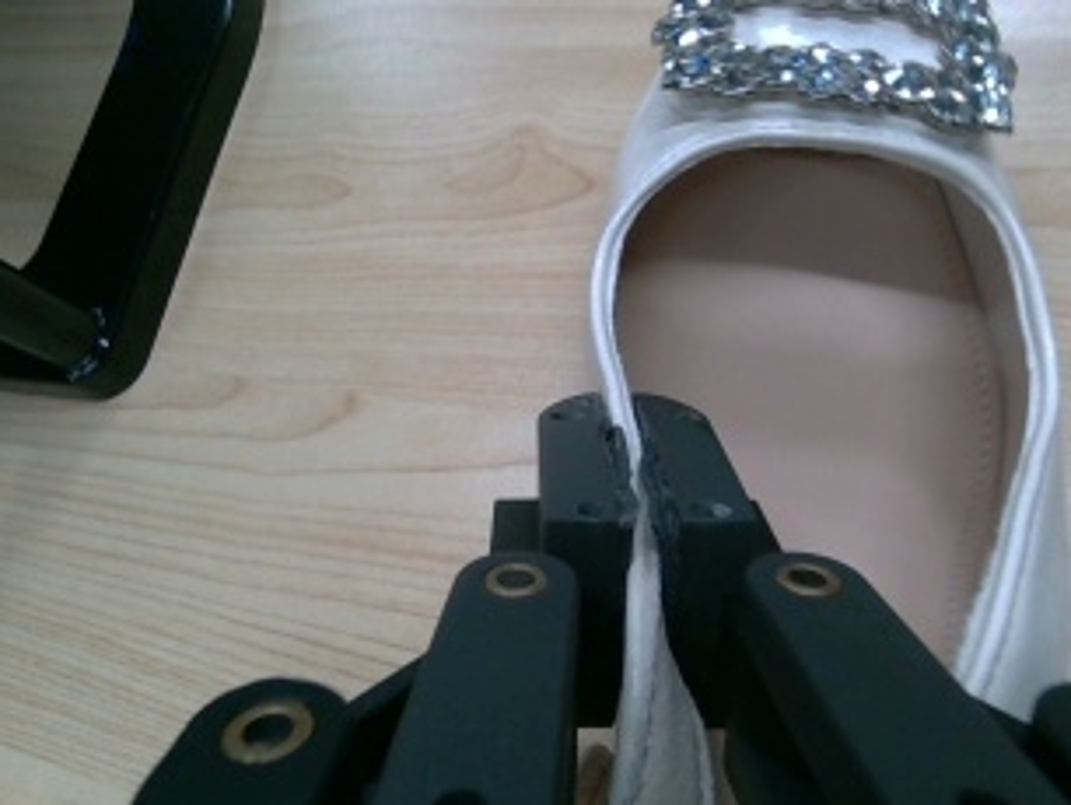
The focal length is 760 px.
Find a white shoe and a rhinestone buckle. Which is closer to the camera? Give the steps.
White shoe: at (820, 299), depth ≈ 15.7 cm
Rhinestone buckle: at (950, 96), depth ≈ 12.2 cm
Depths: 12.2 < 15.7
Answer: rhinestone buckle
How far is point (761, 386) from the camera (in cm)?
15.4
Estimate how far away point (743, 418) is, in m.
0.15
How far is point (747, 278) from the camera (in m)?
0.16
